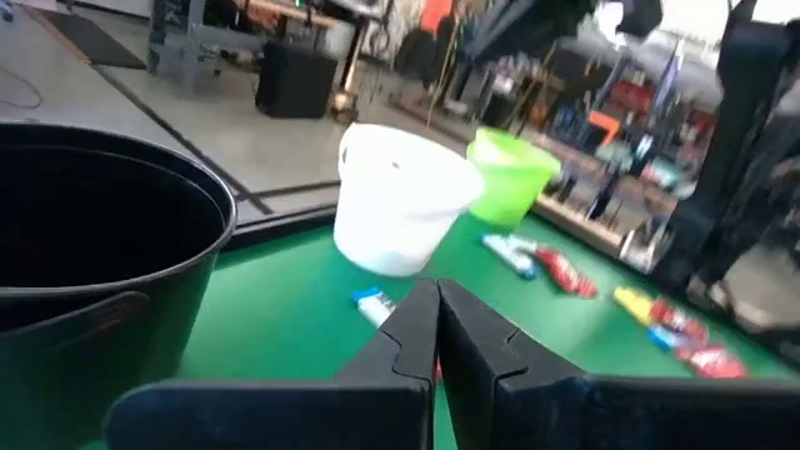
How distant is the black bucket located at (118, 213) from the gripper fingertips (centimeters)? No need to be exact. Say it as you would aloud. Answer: Twenty-four centimetres
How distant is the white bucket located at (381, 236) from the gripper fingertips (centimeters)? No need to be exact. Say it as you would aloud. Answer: Twenty-nine centimetres
